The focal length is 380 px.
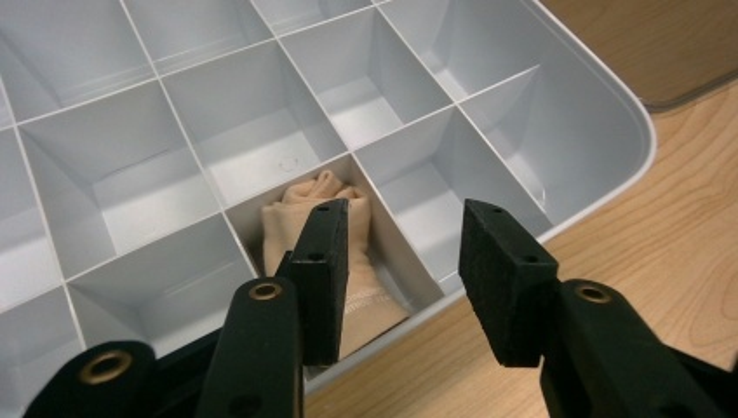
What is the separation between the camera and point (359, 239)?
0.18m

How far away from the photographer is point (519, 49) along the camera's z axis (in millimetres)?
215

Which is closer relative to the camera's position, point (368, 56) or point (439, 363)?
point (439, 363)

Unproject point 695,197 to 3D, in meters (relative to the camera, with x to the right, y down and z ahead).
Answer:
(0.217, -0.008, 0.249)

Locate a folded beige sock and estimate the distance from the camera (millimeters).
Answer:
(361, 270), 180 millimeters

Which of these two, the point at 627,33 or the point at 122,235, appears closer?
the point at 122,235

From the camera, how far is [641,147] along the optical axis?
0.548ft

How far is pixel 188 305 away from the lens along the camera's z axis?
0.627 feet

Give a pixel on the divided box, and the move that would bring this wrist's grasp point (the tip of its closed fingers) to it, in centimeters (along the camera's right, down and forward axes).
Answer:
(601,114), offset (10.6, -5.5, 7.4)

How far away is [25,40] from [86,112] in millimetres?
81

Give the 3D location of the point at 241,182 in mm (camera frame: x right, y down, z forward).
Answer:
(-75, -16, 221)

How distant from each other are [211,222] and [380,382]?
4.40 inches

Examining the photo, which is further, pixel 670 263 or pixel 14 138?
pixel 670 263

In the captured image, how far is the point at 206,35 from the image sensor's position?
249 mm

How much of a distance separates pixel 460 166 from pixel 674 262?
0.482 feet

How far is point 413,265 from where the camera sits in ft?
0.54

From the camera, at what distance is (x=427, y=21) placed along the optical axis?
0.824 feet

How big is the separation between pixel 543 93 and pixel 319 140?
0.13 metres

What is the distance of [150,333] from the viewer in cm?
18.4
